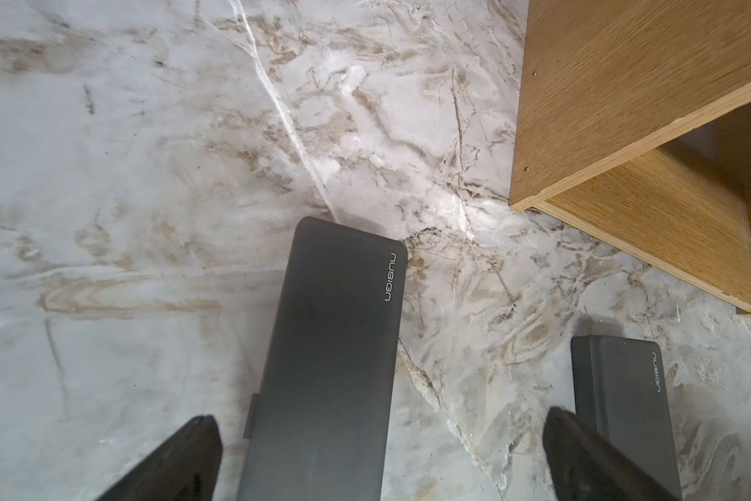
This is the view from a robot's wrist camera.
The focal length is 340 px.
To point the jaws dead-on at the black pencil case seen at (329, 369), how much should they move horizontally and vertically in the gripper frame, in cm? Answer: Left: 2.7 cm, down: 4.5 cm
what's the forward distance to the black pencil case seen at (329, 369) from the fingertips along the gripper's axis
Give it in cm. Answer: 6.3 cm
